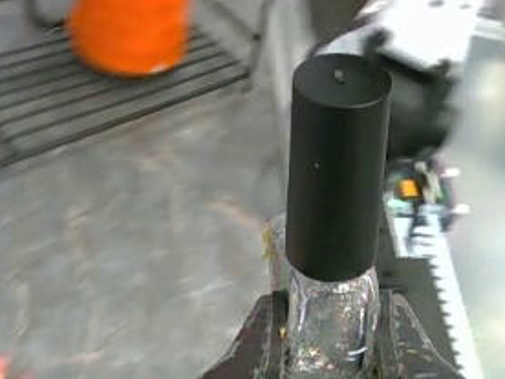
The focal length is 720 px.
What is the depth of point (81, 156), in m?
0.521
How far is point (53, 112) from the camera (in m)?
0.536
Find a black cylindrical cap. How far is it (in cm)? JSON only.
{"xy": [341, 90], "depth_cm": 10.3}
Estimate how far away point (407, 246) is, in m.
0.577
